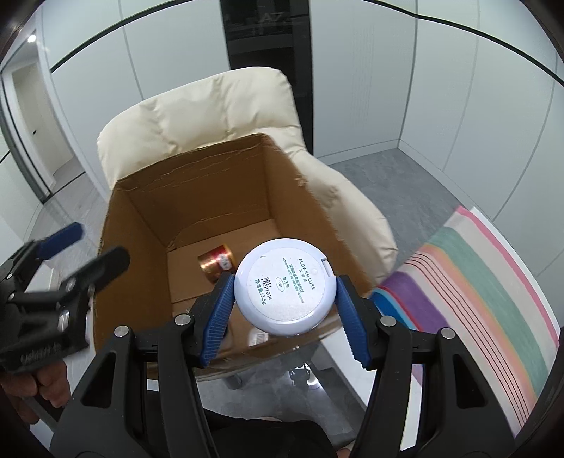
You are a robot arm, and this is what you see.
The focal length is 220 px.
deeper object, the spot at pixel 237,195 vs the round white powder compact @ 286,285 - the spot at pixel 237,195
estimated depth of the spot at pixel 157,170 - 12 inches
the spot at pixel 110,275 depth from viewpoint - 4 inches
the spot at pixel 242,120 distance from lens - 19 inches
